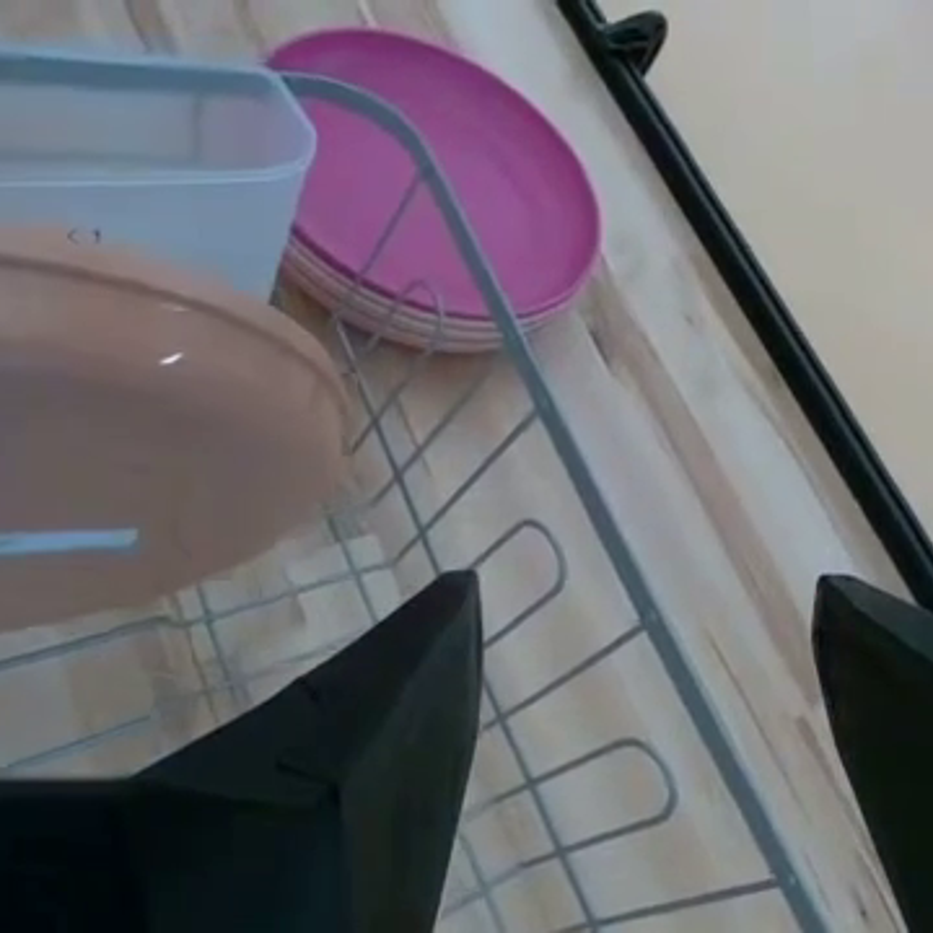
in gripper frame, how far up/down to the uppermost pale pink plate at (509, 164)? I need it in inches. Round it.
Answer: Up: 2 in
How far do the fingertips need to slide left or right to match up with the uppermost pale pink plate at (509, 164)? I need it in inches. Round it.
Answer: Left: 2 in
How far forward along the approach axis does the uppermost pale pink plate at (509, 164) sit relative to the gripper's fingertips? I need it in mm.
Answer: Approximately 425 mm
